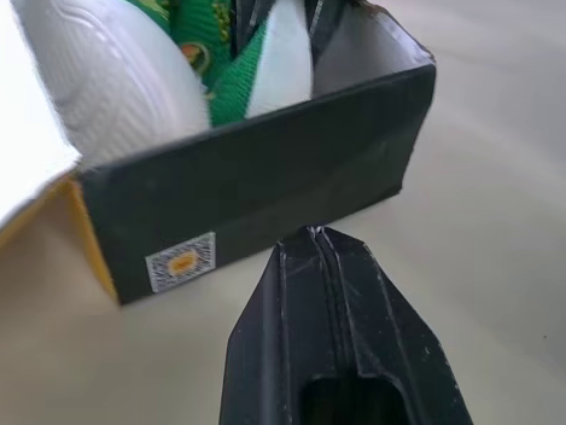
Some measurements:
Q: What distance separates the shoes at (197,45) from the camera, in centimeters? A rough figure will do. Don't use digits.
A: nineteen centimetres
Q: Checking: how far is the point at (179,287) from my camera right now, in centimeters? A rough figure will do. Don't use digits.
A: eighteen centimetres
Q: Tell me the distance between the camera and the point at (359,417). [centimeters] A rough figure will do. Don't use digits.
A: six centimetres
